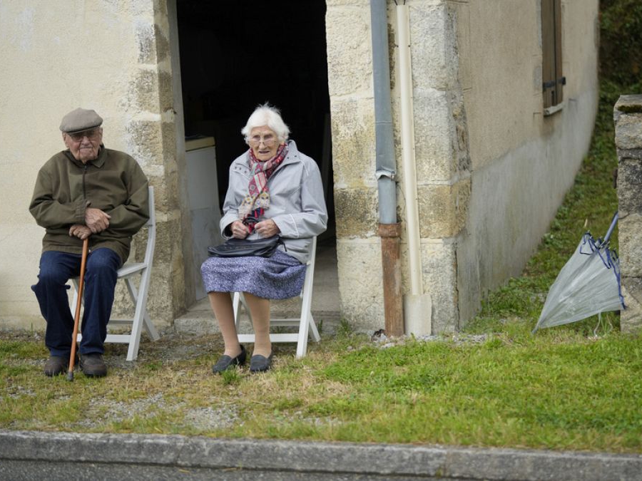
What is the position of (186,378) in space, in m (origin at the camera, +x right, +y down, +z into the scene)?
(-0.72, 0.74, 5.40)

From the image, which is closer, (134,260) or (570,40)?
(134,260)

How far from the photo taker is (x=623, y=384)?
4.61 meters

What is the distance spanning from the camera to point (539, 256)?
835cm

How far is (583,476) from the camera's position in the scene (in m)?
3.79

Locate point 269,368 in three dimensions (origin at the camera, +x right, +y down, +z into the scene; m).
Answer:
(-0.27, 0.69, 5.41)

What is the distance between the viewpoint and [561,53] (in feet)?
31.8

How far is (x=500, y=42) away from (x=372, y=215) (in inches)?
82.2

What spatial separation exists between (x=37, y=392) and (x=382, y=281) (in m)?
2.01

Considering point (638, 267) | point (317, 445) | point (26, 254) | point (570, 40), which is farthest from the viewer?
point (570, 40)

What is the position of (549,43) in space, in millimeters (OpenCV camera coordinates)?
(2112, -1820, 9172)

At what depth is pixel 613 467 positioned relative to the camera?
378 centimetres

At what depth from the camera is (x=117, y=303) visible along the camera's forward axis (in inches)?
256

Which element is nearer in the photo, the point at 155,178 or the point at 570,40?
the point at 155,178

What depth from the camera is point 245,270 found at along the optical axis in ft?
17.5

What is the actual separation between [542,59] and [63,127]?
472 centimetres

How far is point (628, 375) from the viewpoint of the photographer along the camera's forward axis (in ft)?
15.6

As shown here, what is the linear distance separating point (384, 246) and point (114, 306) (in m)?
1.90

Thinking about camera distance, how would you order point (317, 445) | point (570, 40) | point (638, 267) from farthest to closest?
point (570, 40)
point (638, 267)
point (317, 445)

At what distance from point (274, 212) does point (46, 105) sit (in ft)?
6.03

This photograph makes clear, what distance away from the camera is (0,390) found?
17.6ft

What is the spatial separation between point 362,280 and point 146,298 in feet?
4.24

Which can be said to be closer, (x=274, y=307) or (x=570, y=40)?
(x=274, y=307)
